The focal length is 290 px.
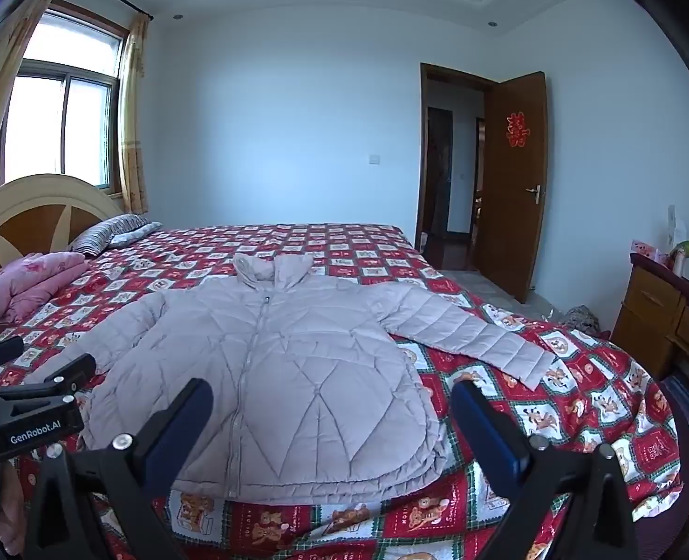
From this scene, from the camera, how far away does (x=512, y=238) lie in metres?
2.232

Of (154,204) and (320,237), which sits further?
(154,204)

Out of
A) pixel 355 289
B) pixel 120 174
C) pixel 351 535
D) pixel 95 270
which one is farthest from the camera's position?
pixel 120 174

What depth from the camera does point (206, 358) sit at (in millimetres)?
371

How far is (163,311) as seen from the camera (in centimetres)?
50.9

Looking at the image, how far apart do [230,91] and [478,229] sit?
2853 millimetres

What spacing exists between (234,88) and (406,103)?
155.4 cm

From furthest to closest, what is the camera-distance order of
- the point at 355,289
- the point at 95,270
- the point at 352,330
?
the point at 95,270 → the point at 355,289 → the point at 352,330

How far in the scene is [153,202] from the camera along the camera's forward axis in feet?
7.415

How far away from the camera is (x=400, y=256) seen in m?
1.031

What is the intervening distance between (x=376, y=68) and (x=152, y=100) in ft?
6.946

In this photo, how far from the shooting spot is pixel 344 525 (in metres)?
0.207

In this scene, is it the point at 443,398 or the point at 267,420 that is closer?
the point at 267,420

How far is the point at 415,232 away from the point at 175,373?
101.01 inches

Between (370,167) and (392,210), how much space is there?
0.451m

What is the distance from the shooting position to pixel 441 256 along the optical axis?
3455 mm

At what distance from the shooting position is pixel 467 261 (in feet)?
11.282

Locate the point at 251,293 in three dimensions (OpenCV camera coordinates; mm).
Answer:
(-221, 30, 650)

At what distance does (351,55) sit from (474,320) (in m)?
2.595

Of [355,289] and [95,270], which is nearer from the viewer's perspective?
[355,289]

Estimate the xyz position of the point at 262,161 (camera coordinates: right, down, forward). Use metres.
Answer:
(-0.717, -1.062, 2.305)

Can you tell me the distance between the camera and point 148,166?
2.113 meters

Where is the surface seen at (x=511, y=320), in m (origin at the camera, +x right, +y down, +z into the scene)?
(0.370, 0.083, 0.548)
